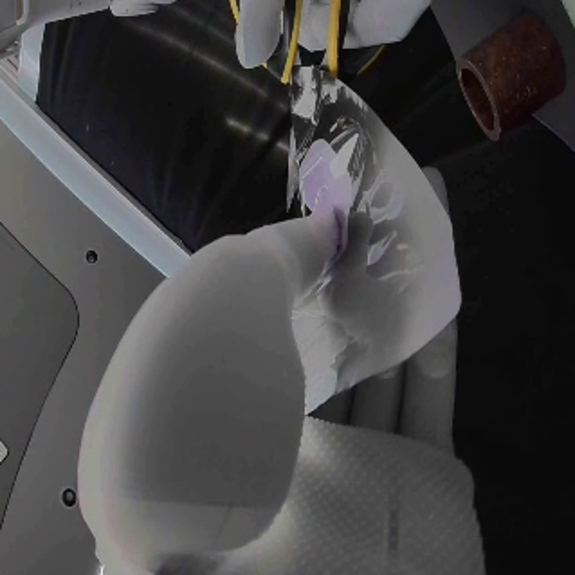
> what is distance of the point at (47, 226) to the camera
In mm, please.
I'd estimate 886 millimeters.
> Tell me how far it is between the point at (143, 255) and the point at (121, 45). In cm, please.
Straight line: 91.6 centimeters.
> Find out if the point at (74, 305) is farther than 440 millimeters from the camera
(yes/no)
Yes.
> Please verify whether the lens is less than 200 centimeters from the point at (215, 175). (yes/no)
Yes.
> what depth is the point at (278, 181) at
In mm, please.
The point at (278, 181) sits about 1174 millimeters away.
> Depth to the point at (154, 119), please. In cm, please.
Approximately 97.9 centimeters.
